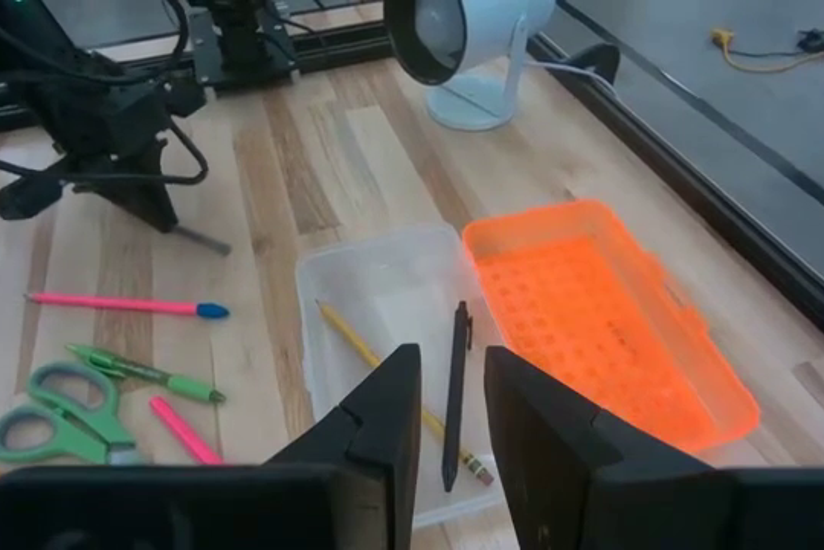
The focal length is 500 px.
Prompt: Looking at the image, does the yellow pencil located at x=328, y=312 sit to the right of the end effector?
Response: no

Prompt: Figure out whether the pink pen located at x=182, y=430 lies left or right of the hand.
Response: left

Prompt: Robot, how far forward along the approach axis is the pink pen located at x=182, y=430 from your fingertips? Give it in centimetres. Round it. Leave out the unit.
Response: 18

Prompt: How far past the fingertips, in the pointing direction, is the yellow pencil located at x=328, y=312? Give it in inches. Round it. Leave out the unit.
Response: 10

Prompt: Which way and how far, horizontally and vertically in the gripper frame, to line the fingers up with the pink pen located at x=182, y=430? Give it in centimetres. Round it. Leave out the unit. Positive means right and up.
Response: -16, -15

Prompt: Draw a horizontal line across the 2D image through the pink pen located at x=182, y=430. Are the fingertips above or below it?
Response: above

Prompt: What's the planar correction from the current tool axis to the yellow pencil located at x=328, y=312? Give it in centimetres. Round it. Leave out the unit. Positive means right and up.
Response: -7, -10

